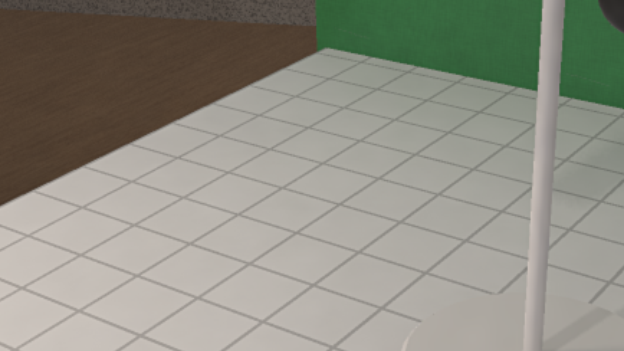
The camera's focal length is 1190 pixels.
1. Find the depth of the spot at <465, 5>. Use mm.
Approximately 1162 mm.
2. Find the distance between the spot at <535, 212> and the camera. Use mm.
Approximately 665 mm.
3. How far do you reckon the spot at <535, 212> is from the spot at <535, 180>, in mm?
Approximately 19 mm.
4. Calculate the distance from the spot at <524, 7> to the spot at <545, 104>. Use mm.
Approximately 507 mm.
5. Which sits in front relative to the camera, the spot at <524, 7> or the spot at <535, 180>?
The spot at <535, 180>.
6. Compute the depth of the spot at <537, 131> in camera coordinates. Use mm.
Approximately 647 mm.
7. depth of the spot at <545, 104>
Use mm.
Approximately 637 mm.
